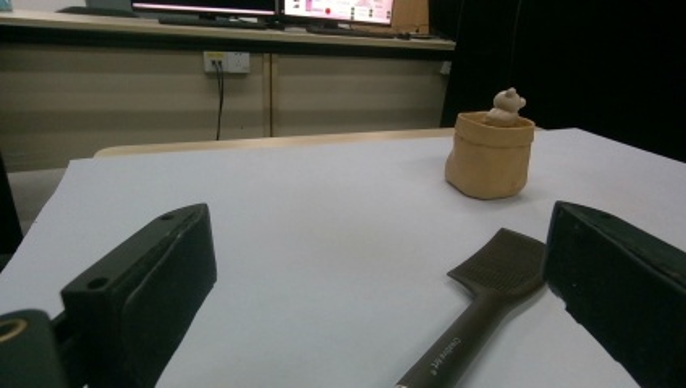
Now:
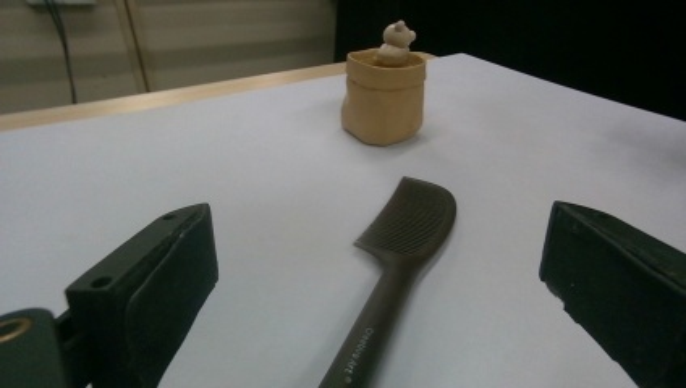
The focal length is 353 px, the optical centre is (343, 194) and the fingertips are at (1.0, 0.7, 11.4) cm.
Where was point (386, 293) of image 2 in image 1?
[474, 317]
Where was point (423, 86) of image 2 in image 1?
[529, 147]
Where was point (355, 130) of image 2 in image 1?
[457, 182]
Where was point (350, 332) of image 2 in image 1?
[437, 340]
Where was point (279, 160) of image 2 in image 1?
[383, 198]
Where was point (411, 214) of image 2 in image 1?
[506, 258]
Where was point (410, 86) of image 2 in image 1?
[516, 146]
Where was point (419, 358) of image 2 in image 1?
[505, 385]
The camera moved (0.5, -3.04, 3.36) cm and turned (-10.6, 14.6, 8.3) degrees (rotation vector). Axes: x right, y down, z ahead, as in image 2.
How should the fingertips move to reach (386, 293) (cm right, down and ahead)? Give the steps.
Match in image 1: (474, 317)
Lens distortion: small
Corrected for the turn = (474, 317) rotated by (10.6, -14.6, -8.3) degrees = (386, 230)
Shift in y = 230 - 293 = -63 px
Pixels from centre = 230 - 194 = 36 px
Depth = (focal length × move down - pixels from centre × move ahead) / shift = (353 × (-3.04) - 36 × 3.36) / (-63) = (-1073.12 - 120.96) / (-63) = -1194.08 / (-63) = 19.0 cm
Right of the camera = (x - centre x) × depth / focal length = (386 - 343) × 19.0 / 353 = 2.3 cm
Down from the camera = (y - centre y) × depth / focal length = (293 - 194) × 19.0 / 353 = 5.3 cm
Offset = (right, down, depth) - fingertips = (2.3, 5.3, 19.0) - (1.0, 0.7, 11.4) = (1.3, 4.6, 7.6) cm
Between the fingers? no
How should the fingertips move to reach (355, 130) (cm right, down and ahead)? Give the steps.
Match in image 1: (457, 182)
Lens distortion: small
Corrected for the turn = (457, 182) rotated by (10.6, -14.6, -8.3) degrees = (358, 108)
Shift in y = 108 - 130 = -22 px
Pixels from centre = 108 - 194 = -86 px
Depth = (focal length × move down - pixels from centre × move ahead) / shift = (353 × (-3.04) - (-86) × 3.36) / (-22) = (-1073.12 - (-288.96)) / (-22) = -784.16 / (-22) = 35.6 cm
Right of the camera = (x - centre x) × depth / focal length = (355 - 343) × 35.6 / 353 = 1.2 cm
Down from the camera = (y - centre y) × depth / focal length = (130 - 194) × 35.6 / 353 = -6.5 cm
Offset = (right, down, depth) - fingertips = (1.2, -6.5, 35.6) - (1.0, 0.7, 11.4) = (0.2, -7.2, 24.2) cm
Between the fingers? no
